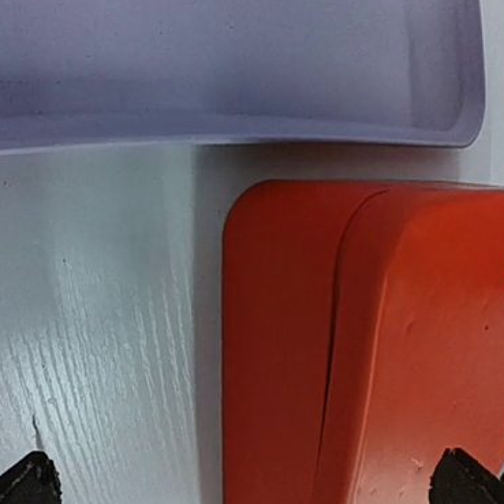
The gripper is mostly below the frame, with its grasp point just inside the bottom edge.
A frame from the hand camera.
Input: how much distance between gripper fingers and the orange box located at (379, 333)
No need to be exact. Spell it out.
Output: Five centimetres.
